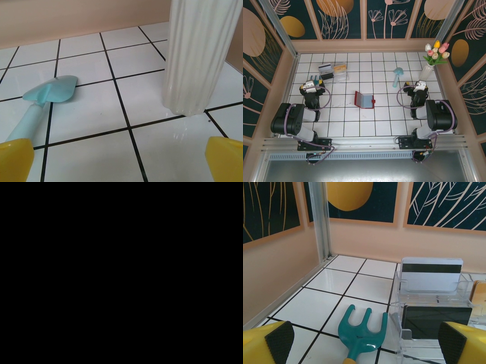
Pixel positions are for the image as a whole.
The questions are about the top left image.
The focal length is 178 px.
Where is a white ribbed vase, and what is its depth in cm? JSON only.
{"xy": [202, 40], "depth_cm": 15.7}
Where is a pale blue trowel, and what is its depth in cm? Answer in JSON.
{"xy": [46, 95], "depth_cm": 23.6}
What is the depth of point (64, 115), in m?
0.239
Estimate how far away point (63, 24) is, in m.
0.454
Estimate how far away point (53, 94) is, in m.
0.236
